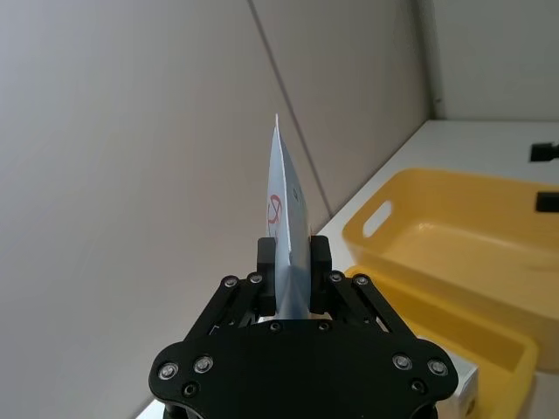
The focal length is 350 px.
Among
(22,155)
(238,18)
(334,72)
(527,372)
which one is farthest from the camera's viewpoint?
(334,72)

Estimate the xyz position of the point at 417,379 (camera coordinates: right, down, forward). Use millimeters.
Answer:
(41, 50, 101)

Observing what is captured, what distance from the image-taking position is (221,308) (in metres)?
0.142

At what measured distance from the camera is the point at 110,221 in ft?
1.403

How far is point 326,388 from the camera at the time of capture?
9.8 centimetres

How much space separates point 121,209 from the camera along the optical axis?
43.4cm

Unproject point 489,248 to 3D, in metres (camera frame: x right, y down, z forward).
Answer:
(0.325, 0.059, 0.525)

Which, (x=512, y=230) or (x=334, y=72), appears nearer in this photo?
(x=512, y=230)

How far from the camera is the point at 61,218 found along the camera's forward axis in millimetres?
389

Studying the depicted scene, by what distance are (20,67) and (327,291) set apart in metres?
0.371

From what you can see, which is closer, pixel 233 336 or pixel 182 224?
pixel 233 336

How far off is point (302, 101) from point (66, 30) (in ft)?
1.186

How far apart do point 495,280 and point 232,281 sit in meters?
0.466

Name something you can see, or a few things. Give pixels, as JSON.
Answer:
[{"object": "tube", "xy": [286, 205]}]

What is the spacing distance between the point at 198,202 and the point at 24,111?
0.233 meters

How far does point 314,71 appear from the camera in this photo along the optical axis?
1.977 feet

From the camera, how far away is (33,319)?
393 mm

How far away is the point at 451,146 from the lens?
0.792 meters
